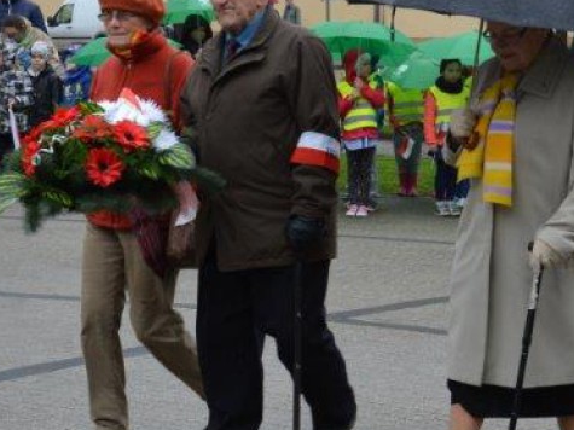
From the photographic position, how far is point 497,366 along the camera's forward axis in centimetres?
642

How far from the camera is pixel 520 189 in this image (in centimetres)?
639

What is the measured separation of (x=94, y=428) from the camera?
7.69 metres

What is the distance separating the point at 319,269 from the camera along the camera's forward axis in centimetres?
693

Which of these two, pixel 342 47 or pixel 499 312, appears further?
pixel 342 47

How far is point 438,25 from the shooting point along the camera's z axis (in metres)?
53.8

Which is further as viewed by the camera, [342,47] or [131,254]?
[342,47]

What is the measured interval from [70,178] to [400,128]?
11.1 meters

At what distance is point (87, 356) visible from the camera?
7.38m

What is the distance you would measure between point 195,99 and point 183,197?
0.42m

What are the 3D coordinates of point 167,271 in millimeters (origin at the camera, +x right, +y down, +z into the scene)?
(-460, 216, 7199)

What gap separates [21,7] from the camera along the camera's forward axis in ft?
63.6

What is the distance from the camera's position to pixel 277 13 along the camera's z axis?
7.03 meters

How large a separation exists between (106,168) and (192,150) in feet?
1.14

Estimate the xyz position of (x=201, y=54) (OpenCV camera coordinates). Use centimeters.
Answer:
(-32, -60, 702)

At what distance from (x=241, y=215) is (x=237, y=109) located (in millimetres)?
389

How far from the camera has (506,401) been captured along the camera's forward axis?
645cm

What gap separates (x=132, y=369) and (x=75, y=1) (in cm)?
3380

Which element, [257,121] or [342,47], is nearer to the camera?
[257,121]

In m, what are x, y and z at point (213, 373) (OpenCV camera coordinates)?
(-0.28, 0.60, 7.05)

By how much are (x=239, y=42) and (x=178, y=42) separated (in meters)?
11.2
